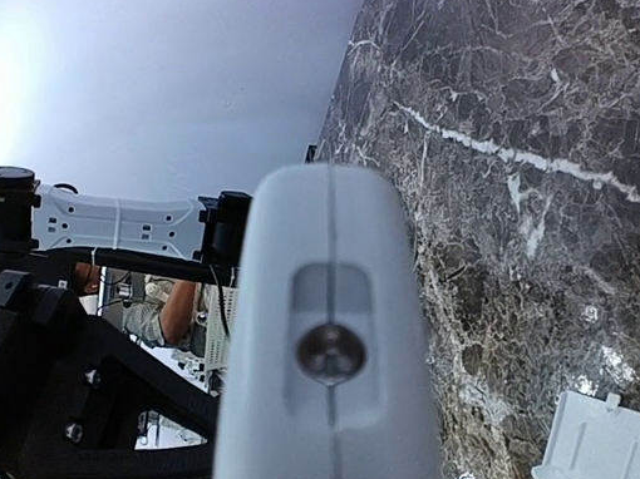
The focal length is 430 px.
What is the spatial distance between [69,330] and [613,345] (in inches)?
7.39

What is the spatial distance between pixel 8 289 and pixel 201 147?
59.1 cm

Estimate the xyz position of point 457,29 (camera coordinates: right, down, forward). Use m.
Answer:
(0.093, -0.142, 0.258)

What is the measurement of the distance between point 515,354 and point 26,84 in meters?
0.77

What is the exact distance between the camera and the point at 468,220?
219 millimetres

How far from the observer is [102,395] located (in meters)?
0.13

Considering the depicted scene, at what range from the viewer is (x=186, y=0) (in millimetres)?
541

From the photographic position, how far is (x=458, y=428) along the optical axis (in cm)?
19.0

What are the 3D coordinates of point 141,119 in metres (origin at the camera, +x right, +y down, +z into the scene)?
(-0.290, -0.197, 0.643)

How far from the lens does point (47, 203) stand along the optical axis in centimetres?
37.8

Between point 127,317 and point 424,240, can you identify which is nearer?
point 424,240

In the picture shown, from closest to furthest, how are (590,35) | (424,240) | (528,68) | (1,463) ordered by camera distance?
(1,463)
(590,35)
(528,68)
(424,240)

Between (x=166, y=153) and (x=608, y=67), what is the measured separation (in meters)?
0.67

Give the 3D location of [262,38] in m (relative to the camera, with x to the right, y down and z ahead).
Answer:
(-0.084, -0.299, 0.588)

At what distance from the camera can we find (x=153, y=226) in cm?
44.2

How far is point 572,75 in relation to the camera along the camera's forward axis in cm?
15.1

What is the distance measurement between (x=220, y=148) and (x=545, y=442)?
64.9 cm

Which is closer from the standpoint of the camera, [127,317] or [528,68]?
[528,68]

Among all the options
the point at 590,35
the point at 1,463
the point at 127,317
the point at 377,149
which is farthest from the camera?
the point at 127,317

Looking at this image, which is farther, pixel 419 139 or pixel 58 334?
pixel 419 139

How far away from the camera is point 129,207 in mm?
429

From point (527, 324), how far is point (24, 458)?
0.626ft

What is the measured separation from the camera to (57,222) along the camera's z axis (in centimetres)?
38.7
